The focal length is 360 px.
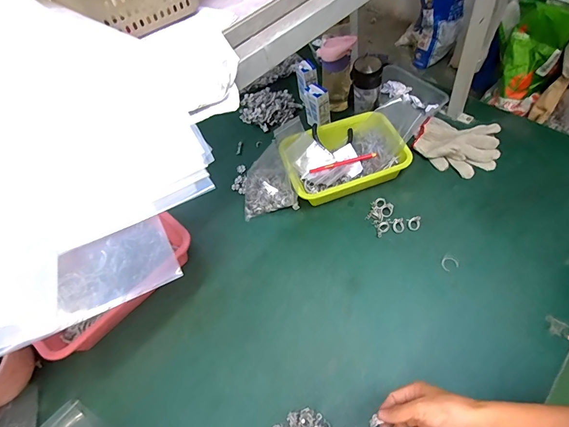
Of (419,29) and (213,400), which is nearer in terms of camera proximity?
(213,400)

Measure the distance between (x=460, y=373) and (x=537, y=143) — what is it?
589 mm

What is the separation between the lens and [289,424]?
0.567 meters

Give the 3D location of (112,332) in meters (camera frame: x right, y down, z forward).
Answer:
(-0.320, 0.224, 0.715)

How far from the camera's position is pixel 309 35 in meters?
0.415

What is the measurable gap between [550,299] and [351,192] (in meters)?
0.438

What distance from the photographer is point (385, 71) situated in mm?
997

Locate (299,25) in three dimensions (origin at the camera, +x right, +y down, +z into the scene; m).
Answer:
(0.018, -0.212, 0.402)

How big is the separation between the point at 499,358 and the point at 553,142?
1.823 feet

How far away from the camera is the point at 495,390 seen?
1.802ft

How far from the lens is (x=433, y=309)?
2.070 ft

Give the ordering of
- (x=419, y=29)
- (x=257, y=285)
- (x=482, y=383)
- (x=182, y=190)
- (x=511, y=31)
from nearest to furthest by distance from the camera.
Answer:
(x=182, y=190) < (x=482, y=383) < (x=257, y=285) < (x=511, y=31) < (x=419, y=29)

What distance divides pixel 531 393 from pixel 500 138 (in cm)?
55.4

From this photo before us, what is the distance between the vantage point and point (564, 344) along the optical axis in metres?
0.551

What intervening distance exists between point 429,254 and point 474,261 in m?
0.087

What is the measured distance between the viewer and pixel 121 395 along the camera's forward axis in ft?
2.131

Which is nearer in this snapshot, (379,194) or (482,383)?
(482,383)

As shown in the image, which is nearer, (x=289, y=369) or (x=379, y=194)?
(x=289, y=369)

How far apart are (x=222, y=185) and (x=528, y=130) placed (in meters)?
0.777

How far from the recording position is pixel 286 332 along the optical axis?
2.160ft

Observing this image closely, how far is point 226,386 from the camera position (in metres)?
0.639

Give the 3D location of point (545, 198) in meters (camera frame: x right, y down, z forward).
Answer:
(0.575, -0.033, 0.725)

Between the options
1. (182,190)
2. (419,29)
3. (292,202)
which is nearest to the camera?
(182,190)
